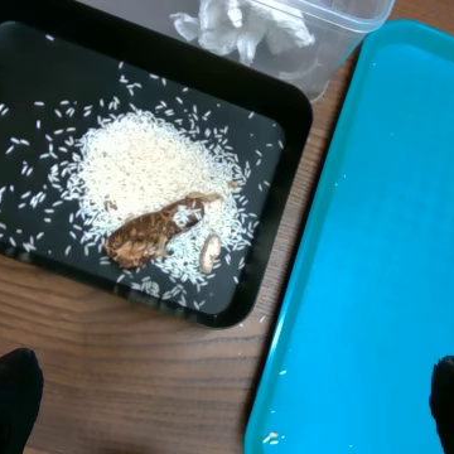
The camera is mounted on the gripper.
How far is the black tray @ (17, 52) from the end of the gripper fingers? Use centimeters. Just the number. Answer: 32.8
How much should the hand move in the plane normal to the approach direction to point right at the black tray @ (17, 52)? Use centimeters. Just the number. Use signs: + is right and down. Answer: -17.3, -5.6
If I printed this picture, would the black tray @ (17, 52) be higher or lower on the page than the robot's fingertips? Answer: higher
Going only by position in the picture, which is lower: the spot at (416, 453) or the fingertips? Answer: the spot at (416, 453)
